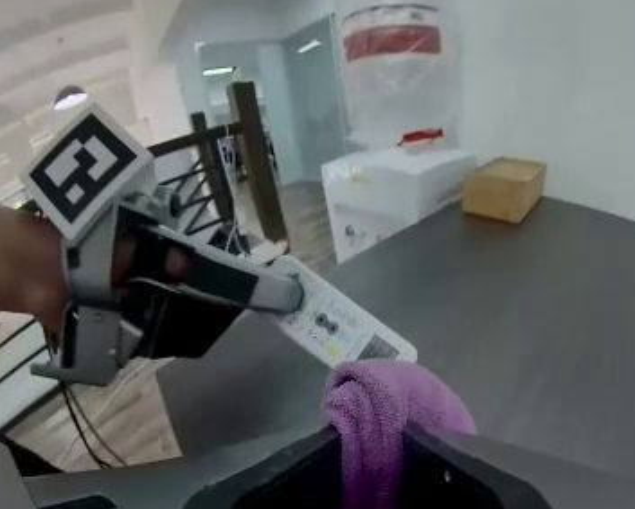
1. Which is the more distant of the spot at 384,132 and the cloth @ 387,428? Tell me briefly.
The spot at 384,132.
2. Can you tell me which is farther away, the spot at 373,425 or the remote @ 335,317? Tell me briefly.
The remote @ 335,317 is more distant.
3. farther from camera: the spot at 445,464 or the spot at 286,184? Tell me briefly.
The spot at 286,184 is the farther one.
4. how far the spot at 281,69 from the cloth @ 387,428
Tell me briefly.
Around 5131 mm.
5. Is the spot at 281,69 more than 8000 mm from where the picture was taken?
nope
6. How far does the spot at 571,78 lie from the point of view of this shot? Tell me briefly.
Approximately 378 mm.
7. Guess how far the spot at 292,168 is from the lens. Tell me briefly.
4719 mm from the camera.
